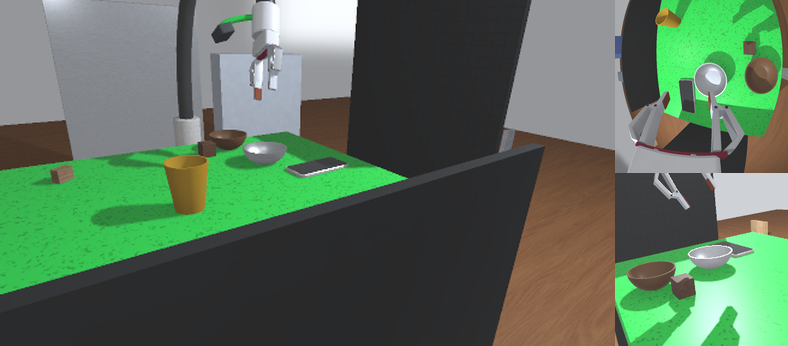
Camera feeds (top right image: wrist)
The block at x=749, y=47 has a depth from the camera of 19.8cm.
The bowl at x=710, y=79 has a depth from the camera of 30.4cm.
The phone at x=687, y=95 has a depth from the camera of 35.8cm.
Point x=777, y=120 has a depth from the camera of 80.3cm.
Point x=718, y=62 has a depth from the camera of 28.1cm.
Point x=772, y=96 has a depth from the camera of 22.6cm.
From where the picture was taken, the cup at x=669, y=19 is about 24.0cm away.
